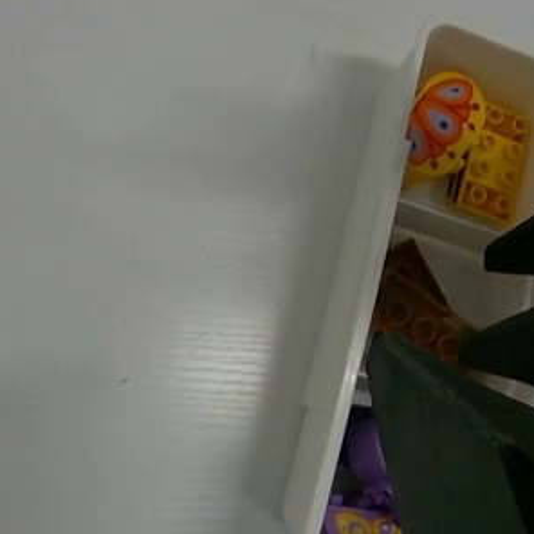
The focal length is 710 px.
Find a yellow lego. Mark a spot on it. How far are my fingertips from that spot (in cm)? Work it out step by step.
Where the fingertips would meet: at (173, 348), depth ≈ 14.9 cm
Yellow lego: at (484, 188), depth ≈ 38.3 cm
Forward = object depth − fingertip depth = 38.3 − 14.9 = 23.4 cm
Right of the fingertips ≈ 15.8 cm
Down from the fingertips ≈ -5.8 cm
Straight-line distance = √(forward² + right² + down²) = √(23.4² + 15.8² + (-5.8)²) = 28.8 cm
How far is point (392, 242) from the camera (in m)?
0.38
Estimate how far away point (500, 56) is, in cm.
36.0
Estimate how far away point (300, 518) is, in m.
0.31
